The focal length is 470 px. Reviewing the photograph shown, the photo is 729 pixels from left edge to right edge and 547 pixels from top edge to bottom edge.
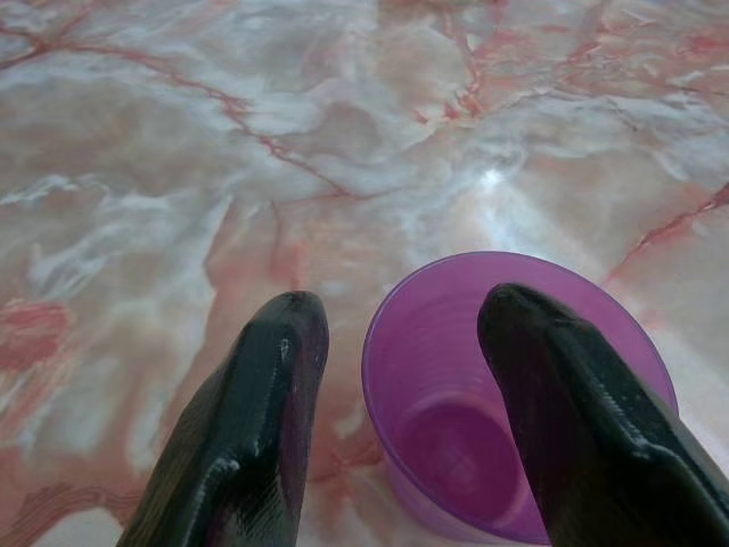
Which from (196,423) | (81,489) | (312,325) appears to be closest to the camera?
(196,423)

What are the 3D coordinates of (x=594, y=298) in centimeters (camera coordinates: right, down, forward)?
(6.7, 0.7, 13.4)

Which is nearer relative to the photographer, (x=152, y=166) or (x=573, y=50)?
(x=152, y=166)

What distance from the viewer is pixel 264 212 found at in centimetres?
25.2

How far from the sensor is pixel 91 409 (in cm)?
18.2

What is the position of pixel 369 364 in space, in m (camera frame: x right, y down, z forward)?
(0.001, 0.023, 0.120)

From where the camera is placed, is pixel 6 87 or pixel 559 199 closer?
pixel 559 199

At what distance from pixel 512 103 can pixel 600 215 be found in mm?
114

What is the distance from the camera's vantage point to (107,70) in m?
0.348

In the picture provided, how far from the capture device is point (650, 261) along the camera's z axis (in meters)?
0.233

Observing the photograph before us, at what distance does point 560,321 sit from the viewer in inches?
3.01

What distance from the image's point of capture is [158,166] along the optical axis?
0.910 ft

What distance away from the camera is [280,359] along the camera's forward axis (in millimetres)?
69

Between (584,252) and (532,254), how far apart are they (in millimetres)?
28

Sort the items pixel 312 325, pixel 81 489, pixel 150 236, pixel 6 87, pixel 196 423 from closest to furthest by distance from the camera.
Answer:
1. pixel 196 423
2. pixel 312 325
3. pixel 81 489
4. pixel 150 236
5. pixel 6 87

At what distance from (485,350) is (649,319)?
148mm

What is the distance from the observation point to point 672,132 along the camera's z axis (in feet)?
0.987

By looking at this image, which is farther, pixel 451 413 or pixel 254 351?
pixel 451 413

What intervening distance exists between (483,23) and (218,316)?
34.7 cm

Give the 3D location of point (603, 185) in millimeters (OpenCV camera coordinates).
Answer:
(140, -53, 269)

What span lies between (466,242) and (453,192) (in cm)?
3.9

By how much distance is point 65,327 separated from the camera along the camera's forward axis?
0.676 ft

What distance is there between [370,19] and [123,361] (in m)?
0.348
